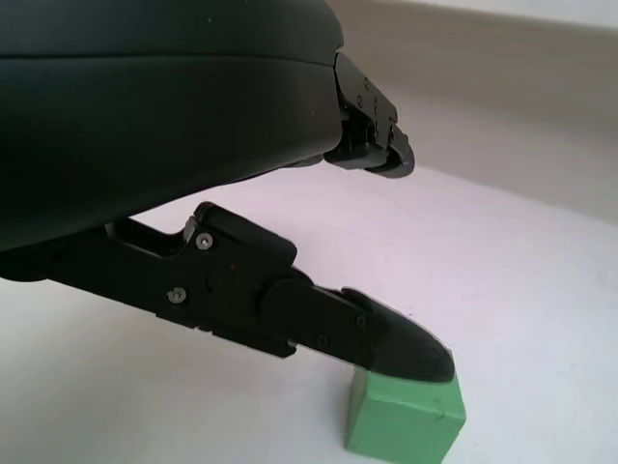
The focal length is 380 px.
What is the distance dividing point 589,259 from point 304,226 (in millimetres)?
298

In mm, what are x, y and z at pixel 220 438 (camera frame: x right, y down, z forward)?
(-47, 113, 202)

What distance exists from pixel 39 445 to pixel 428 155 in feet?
1.628

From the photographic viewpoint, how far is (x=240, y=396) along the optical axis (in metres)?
0.223

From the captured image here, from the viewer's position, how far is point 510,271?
1.174 ft

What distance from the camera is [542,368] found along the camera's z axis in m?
0.268

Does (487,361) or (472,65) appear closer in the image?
(487,361)

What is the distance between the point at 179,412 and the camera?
0.692 feet

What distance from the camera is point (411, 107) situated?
0.509m

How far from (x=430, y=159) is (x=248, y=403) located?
41.5 centimetres

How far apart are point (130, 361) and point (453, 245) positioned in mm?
307

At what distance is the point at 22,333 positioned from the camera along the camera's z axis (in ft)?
0.802

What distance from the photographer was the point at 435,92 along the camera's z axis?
19.27 inches

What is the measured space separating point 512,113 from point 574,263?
19.8 centimetres

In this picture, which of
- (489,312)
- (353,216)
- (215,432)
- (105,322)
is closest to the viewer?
(215,432)

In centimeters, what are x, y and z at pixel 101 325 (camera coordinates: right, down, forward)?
(-14.0, 6.6, 25.6)

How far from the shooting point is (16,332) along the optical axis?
0.246 m

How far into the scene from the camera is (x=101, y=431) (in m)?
0.200

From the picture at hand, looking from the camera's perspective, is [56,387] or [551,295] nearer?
[56,387]

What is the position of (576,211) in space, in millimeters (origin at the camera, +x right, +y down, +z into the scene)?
(341, -22, 475)

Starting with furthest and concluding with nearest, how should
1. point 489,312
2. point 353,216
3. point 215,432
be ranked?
1. point 353,216
2. point 489,312
3. point 215,432

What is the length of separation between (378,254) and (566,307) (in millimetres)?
166

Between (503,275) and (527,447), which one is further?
(503,275)
